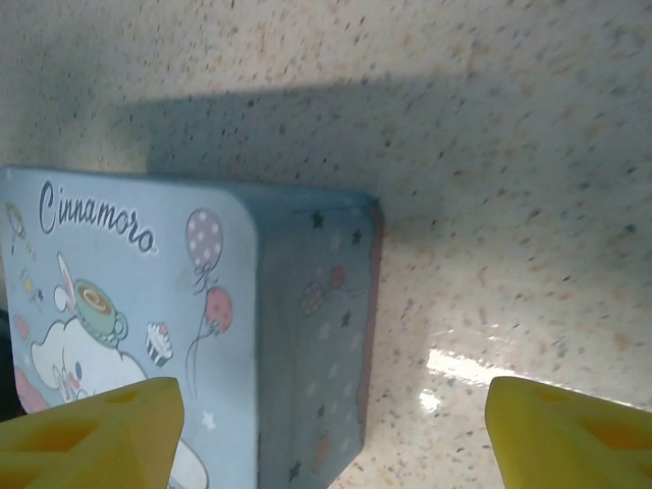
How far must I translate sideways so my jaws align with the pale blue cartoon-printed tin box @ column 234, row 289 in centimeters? Maybe 2.6cm left.
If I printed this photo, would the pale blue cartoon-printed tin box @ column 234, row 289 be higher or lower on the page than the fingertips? In the photo, the pale blue cartoon-printed tin box @ column 234, row 289 appears higher than the fingertips.
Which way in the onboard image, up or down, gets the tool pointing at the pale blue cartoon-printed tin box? Direction: up.
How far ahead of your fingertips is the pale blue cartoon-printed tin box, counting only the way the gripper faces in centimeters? Something like 2.1cm.
